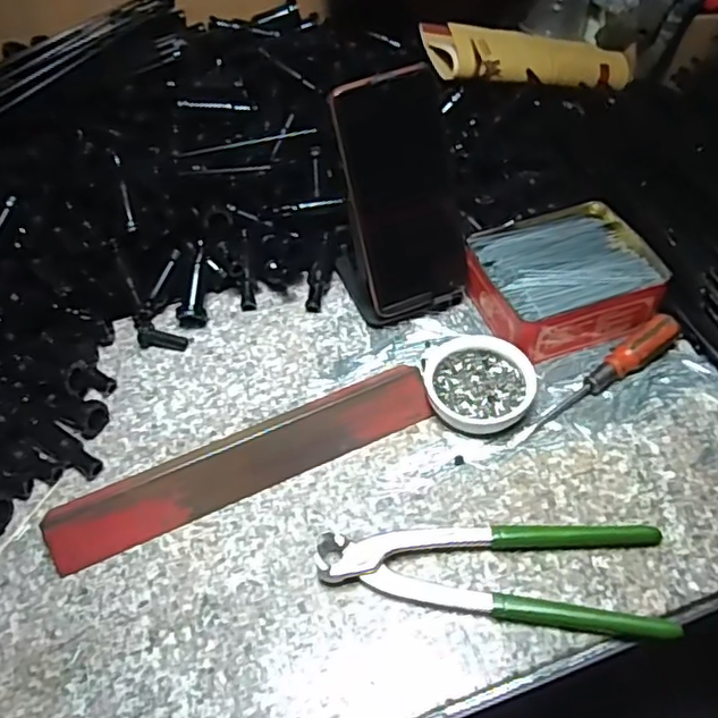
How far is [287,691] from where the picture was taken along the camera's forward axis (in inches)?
14.69

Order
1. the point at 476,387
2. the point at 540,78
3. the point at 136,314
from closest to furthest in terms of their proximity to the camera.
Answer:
the point at 476,387 < the point at 136,314 < the point at 540,78

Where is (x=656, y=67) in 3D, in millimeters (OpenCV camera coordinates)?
(292, -287, 675)

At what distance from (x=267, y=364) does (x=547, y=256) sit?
22.9 centimetres

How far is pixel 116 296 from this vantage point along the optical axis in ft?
1.774

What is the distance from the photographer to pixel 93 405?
18.67 inches

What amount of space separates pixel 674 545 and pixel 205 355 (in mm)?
346

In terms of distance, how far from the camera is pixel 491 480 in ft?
1.467

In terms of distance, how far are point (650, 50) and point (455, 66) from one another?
206mm

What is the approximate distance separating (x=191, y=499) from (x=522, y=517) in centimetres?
21.0

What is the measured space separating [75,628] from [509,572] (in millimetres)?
257

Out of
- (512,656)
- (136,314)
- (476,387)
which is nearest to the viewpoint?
(512,656)

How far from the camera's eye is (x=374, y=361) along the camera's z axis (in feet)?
1.686

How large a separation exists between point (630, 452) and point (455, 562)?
14.2cm

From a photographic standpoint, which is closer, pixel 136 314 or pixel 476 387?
pixel 476 387

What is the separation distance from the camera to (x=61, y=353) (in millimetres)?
515

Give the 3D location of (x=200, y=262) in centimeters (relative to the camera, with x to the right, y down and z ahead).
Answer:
(-13.0, -7.9, 55.0)

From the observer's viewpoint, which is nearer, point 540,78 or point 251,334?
point 251,334

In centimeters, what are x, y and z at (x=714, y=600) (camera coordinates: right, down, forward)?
(20.5, 14.0, 40.6)

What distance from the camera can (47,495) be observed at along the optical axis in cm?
45.5

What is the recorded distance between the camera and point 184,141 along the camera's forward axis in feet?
1.893

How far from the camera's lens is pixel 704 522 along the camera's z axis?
1.393ft

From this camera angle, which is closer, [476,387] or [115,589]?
[115,589]
